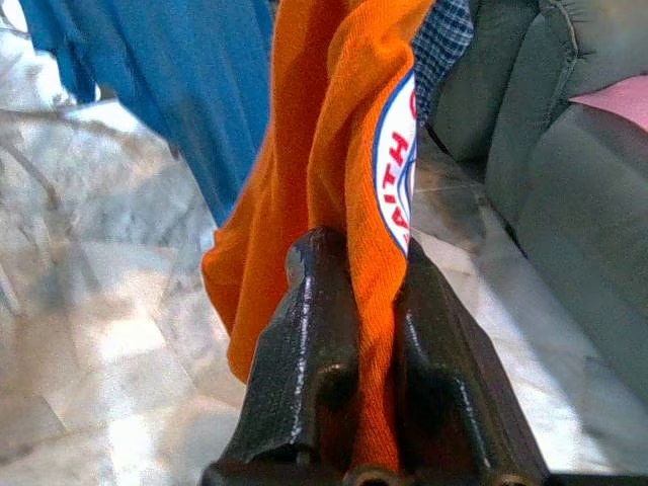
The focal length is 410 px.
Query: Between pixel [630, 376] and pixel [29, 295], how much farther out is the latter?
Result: By about 5.9 inches.
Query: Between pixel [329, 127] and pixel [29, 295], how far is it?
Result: Roughly 43.5 inches.
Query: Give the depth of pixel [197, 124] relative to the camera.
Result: It's about 27.3 inches away.
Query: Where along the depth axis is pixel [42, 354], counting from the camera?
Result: Its depth is about 33.8 inches.
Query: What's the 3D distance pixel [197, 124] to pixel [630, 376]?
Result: About 36.6 inches apart.
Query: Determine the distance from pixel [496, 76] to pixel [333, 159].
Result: About 38.1 inches apart.
